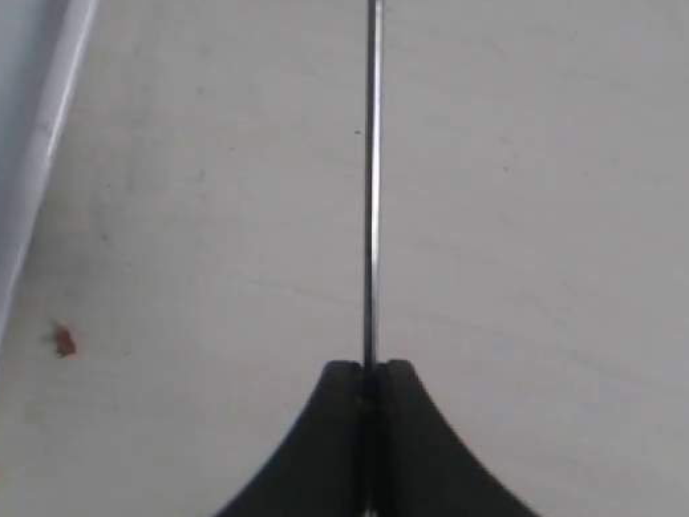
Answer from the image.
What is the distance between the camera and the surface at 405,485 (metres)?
0.079 m
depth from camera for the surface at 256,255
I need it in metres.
0.186 m
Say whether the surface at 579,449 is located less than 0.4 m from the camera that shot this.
yes
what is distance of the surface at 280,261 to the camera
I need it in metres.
0.186 m
